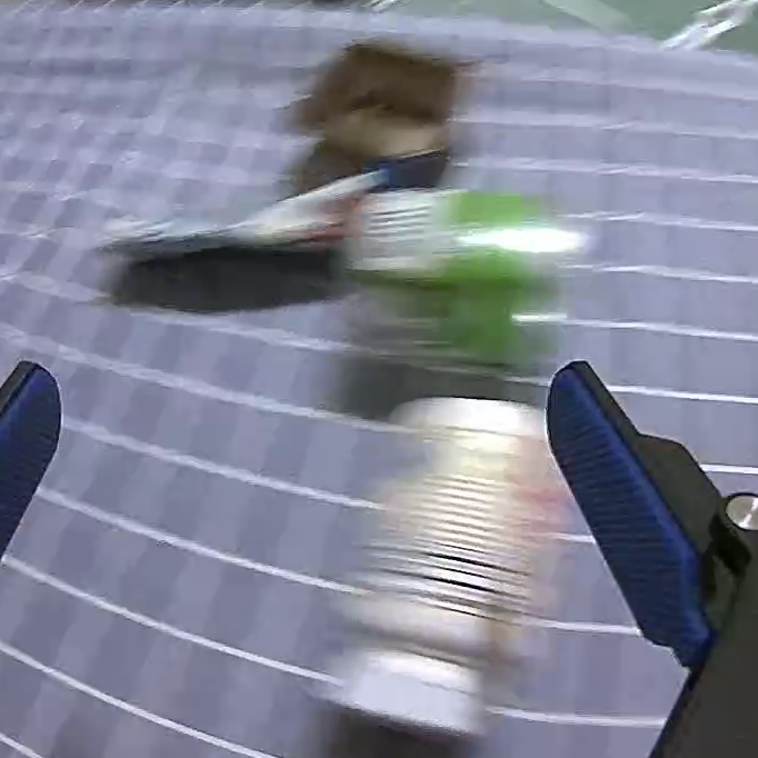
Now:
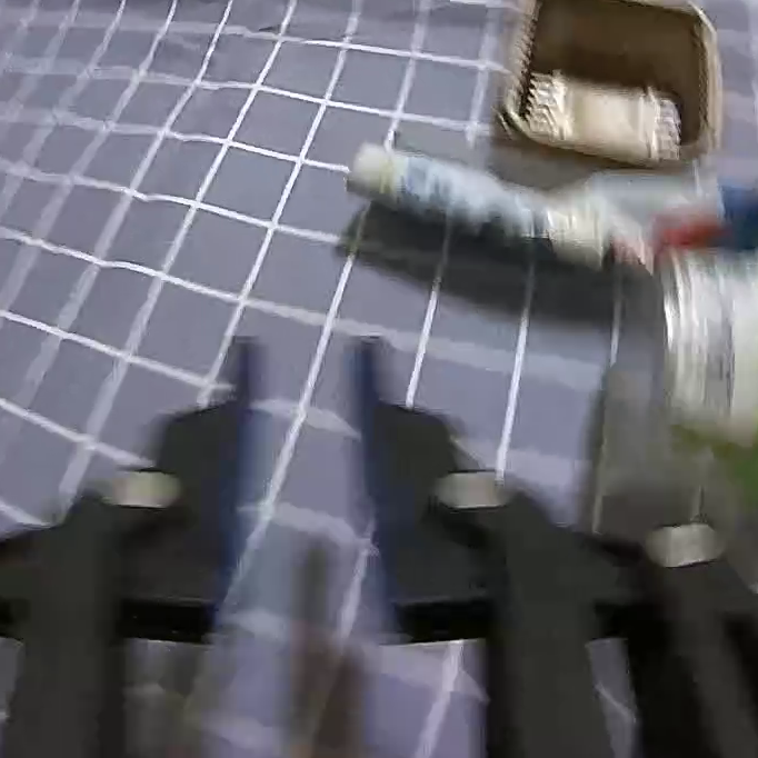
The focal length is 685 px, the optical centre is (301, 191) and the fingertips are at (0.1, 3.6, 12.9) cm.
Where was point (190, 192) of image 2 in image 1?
[100, 210]
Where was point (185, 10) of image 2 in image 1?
[114, 79]
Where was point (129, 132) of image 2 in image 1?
[58, 166]
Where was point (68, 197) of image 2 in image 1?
[3, 213]
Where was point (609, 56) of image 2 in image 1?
[400, 91]
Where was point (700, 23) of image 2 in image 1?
[466, 62]
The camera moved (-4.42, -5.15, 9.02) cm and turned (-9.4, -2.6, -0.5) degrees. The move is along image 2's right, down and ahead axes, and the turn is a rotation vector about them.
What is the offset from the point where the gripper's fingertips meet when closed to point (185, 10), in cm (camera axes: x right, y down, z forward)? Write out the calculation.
Match in image 1: (114, 79)
Lens distortion: small
Corrected for the turn = (114, 79) rotated by (9.4, 2.6, 0.5) degrees = (142, -40)
Shift in y = -40 - 10 = -50 px
Pixels from centre = -40 - 191 = -231 px
Depth = (focal length * move down - pixels from centre * move ahead) / shift = (685 * (-5.15) - (-231) * 9.02) / (-50) = (-3527.75 - (-2083.62)) / (-50) = -1444.13 / (-50) = 28.9 cm
Right of the camera ~ -5.1 cm
Down from the camera ~ -8.0 cm
From the fingertips = (right, down, depth) - fingertips = (-5.1, -8.0, 28.9) - (0.1, 3.6, 12.9) = (-5.2, -11.6, 16.0) cm
Would closing now pinch that exact spot? no
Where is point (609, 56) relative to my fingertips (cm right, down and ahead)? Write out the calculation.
Match in image 1: (400, 91)
Lens distortion: too large to triangulate
Depth ~ 21.7 cm
Right of the camera ~ 10.7 cm
Down from the camera ~ -4.7 cm
From the fingertips = (right, down, depth) - fingertips = (10.7, -4.7, 21.7) - (0.1, 3.6, 12.9) = (10.6, -8.3, 8.8) cm
Would closing now pinch that exact spot? no
